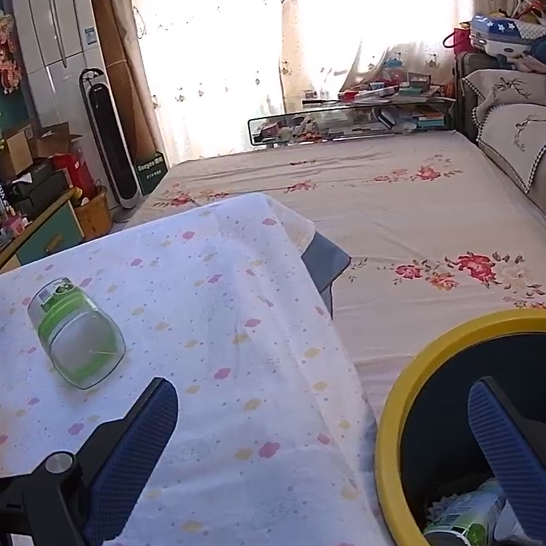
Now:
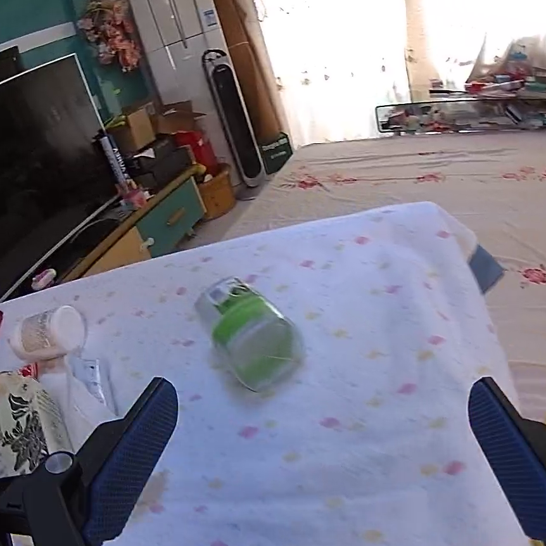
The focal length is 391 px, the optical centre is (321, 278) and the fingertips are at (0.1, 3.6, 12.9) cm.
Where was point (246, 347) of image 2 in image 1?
[67, 343]
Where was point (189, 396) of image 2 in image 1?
[28, 400]
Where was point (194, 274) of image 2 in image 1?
[38, 283]
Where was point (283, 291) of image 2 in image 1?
[113, 291]
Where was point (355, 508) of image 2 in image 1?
[172, 498]
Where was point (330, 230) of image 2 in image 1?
[159, 228]
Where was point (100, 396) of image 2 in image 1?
out of view
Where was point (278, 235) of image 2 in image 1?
[113, 238]
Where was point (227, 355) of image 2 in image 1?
[51, 354]
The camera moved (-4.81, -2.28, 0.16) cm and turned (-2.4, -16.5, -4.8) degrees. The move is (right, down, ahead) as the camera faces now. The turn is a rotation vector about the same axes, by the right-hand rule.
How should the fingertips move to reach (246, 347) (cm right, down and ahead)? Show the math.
Same point in image 1: (67, 343)
Lens distortion: too large to triangulate
Depth ≈ 22.9 cm
Right of the camera = (x - centre x) · depth / focal length = (246 - 321) · 22.9 / 391 = -4.4 cm
Down from the camera = (y - centre y) · depth / focal length = (347 - 278) · 22.9 / 391 = 4.0 cm
Offset = (right, down, depth) - fingertips = (-4.4, 4.0, 22.9) - (0.1, 3.6, 12.9) = (-4.5, 0.4, 10.0) cm
Is that point where the fingertips would close? no
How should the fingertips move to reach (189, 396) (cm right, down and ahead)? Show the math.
Same point in image 1: (28, 400)
Lens distortion: too large to triangulate
Depth ≈ 25.5 cm
Right of the camera ≈ -9.3 cm
Down from the camera ≈ 8.4 cm
Offset = (right, down, depth) - fingertips = (-9.3, 8.4, 25.5) - (0.1, 3.6, 12.9) = (-9.4, 4.8, 12.6) cm
Is that point where the fingertips would close? no
